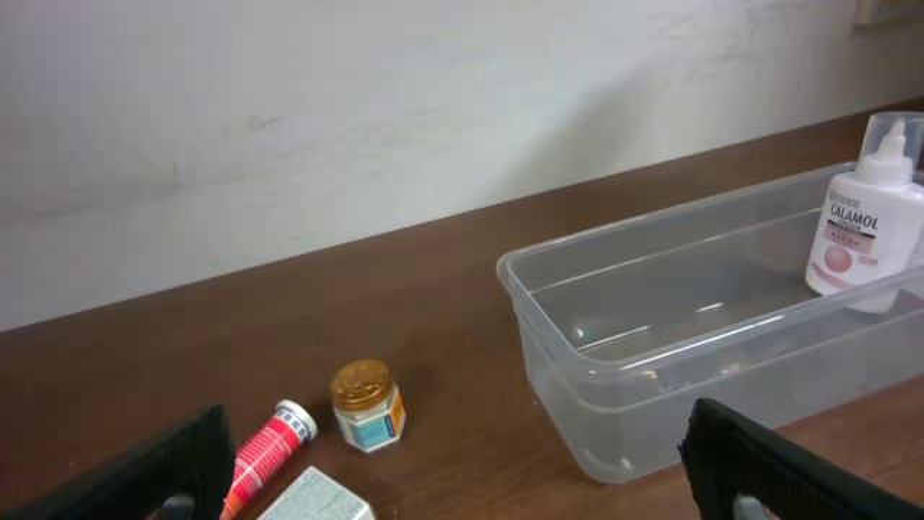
Suppose the white bottle located at [871, 223] leans over sideways onto the red tube located at [290, 428]. Which side of the white bottle located at [871, 223] should be propped, left or right, camera's view?
Answer: Left
Suppose a caption reads 'the jar located at [364, 389] appears on the right side of the white bottle located at [871, 223]'. Is the caption in error?
Answer: Yes
Would turning the camera to the right make the red tube located at [290, 428] drift toward the edge of the frame?
Answer: Yes
